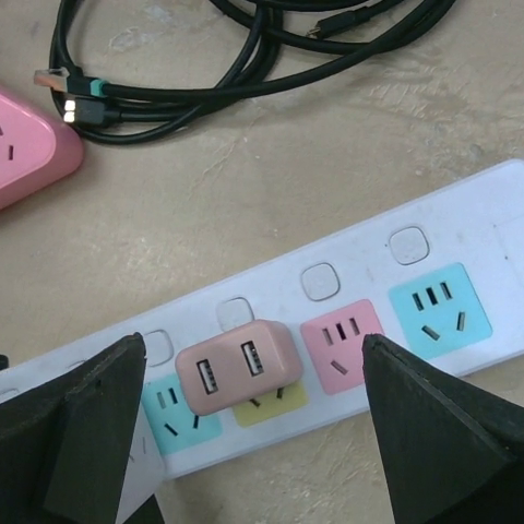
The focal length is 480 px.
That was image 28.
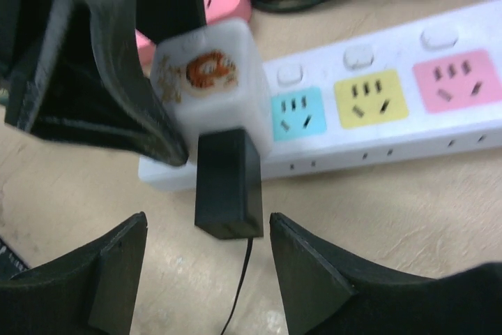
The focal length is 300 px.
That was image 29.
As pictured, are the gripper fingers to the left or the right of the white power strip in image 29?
left
